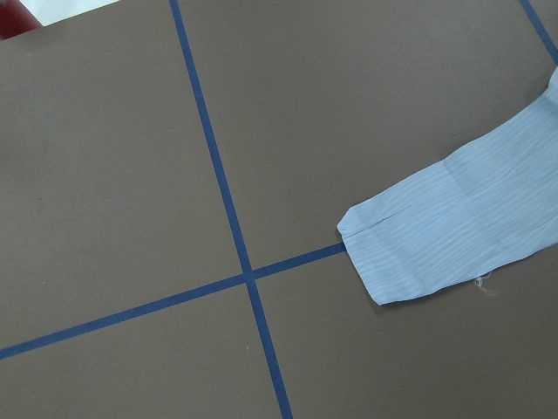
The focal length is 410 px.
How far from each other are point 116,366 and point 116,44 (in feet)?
1.272

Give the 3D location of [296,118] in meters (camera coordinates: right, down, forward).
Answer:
(0.020, -0.108, 0.467)

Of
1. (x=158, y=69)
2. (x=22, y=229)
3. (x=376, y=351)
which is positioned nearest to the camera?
(x=376, y=351)

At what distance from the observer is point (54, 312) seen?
43.5 cm

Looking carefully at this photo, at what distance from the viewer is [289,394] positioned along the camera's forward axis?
1.287 ft

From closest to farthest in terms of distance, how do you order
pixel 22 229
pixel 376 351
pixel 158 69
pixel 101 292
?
pixel 376 351
pixel 101 292
pixel 22 229
pixel 158 69

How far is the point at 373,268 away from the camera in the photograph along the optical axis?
0.413 m

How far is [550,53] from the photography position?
0.457m

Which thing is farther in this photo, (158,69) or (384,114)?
(158,69)

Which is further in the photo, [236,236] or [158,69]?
[158,69]

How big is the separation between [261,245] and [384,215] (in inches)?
5.30

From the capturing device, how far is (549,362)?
37.7 cm

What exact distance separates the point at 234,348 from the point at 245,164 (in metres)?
0.198

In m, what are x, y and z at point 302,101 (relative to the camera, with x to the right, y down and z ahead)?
(0.026, -0.128, 0.472)

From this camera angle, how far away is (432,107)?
1.491ft

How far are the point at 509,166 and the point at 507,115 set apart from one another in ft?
0.197

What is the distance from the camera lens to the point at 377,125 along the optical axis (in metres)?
0.455

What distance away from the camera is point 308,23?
499 mm

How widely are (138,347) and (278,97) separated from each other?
31.5 cm

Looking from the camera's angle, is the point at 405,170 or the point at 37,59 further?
the point at 37,59

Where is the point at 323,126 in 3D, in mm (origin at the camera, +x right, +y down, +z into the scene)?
(50, -97, 461)

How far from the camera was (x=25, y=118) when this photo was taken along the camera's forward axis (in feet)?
1.649

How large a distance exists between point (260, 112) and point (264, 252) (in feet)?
0.543
